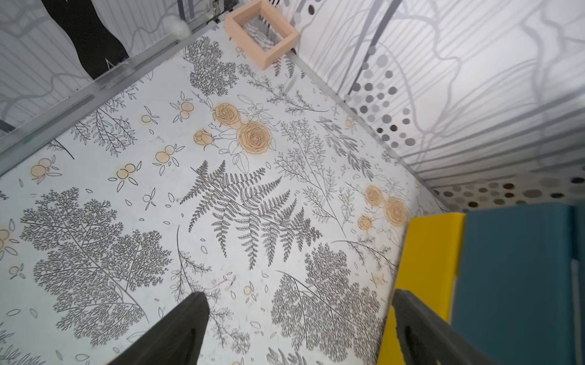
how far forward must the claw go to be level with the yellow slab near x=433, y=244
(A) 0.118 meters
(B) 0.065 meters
(A) 0.118 meters
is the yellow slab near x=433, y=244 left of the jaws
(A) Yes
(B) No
(B) No
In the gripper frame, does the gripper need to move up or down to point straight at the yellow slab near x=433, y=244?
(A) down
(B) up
(A) down
